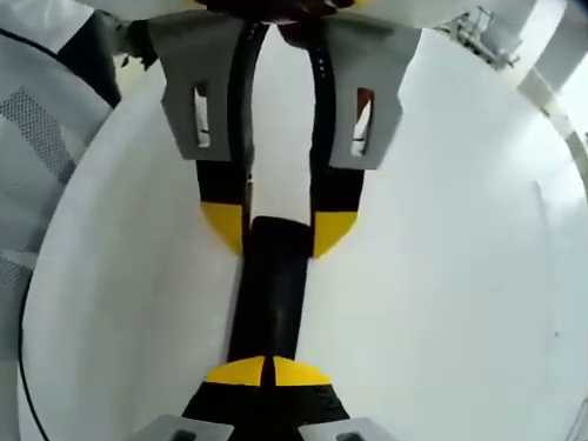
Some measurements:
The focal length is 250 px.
Prompt: Estimate the camera's range to the remote control located at <273, 287>. Answer in a sentence.
Response: From the lens, the remote control located at <273, 287> is about 13.1 centimeters away.

Prompt: Estimate the distance from the camera to pixel <345, 61>. Answer in a sentence.
Response: Relative to the camera, pixel <345, 61> sits at a depth of 6.7 centimeters.

Prompt: From where this photo was taken, how far away is pixel <244, 282>? Answer in a sentence.
Response: In this image, the depth of pixel <244, 282> is roughly 13.6 centimeters.

Prompt: Is pixel <214, 131> out past 7 centimeters from the camera? Write 1 for yes and 0 for no.
Response: 1

Prompt: Give me the range from the camera to pixel <406, 312>. Answer in a sentence.
Response: From where the picture was taken, pixel <406, 312> is about 15.4 centimeters away.

Prompt: Does pixel <164, 403> lie farther from the camera than pixel <421, 112>? Write 1 for yes and 0 for no.
Response: 0

